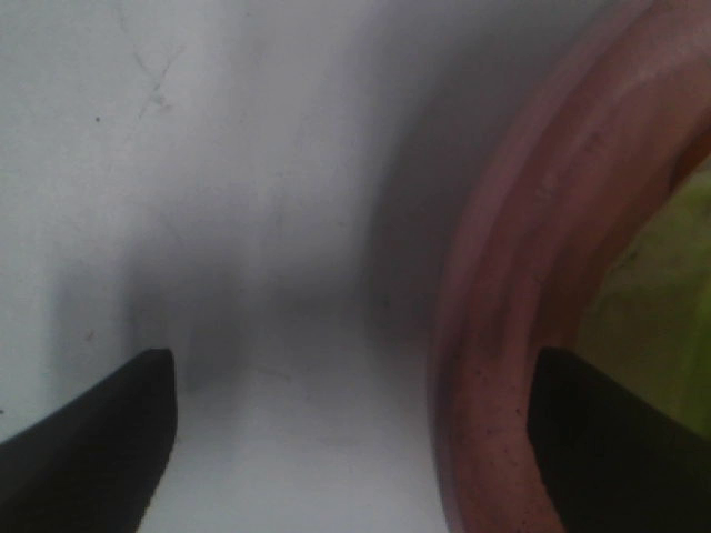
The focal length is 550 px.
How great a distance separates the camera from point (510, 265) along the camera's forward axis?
0.132m

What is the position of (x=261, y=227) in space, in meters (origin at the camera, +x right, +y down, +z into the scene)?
(-0.022, -0.004, 0.128)

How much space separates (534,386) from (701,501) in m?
0.051

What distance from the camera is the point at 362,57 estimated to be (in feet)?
0.407

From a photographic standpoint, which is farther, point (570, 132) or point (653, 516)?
point (570, 132)

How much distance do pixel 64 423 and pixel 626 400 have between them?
90mm

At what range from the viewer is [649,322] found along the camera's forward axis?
0.125 metres

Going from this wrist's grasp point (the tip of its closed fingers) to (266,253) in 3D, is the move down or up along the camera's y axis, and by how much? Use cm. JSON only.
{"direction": "up", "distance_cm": 2.9}

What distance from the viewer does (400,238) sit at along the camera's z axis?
135mm

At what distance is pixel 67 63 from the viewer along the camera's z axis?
114 millimetres

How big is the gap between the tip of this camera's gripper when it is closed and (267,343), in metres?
0.027

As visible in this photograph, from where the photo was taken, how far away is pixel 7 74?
0.369ft

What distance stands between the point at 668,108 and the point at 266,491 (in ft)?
0.439

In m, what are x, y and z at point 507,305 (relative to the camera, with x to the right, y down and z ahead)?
(0.036, 0.014, 0.134)

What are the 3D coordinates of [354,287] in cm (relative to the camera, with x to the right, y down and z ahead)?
(0.0, 1.0, 13.6)

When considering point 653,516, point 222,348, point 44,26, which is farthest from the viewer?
point 222,348

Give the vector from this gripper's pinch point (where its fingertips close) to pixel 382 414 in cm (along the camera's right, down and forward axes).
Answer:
(0.7, 1.3, 2.5)

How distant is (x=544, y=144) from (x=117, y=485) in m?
0.110

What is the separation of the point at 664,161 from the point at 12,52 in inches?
5.56

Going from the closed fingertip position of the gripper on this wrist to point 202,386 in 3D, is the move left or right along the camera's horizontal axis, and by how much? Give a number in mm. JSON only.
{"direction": "left", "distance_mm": 37}

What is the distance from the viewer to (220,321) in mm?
132

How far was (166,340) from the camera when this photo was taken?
0.130 m

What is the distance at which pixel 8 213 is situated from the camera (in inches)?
4.65

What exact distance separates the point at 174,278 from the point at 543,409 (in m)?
0.085

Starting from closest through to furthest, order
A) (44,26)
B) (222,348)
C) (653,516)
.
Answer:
(653,516)
(44,26)
(222,348)

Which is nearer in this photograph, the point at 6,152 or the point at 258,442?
the point at 6,152
